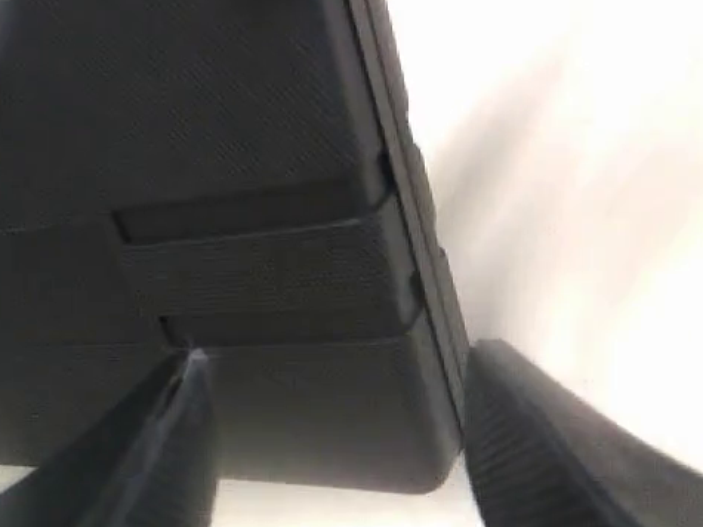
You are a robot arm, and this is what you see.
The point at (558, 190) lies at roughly 31.4 centimeters from the camera.
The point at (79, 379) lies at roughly 26.6 centimeters from the camera.
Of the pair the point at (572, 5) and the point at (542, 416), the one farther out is the point at (572, 5).
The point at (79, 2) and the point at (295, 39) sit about 5.7 centimeters from each other.
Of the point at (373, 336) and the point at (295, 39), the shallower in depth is the point at (295, 39).
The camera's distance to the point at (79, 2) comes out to 17.7 centimeters.
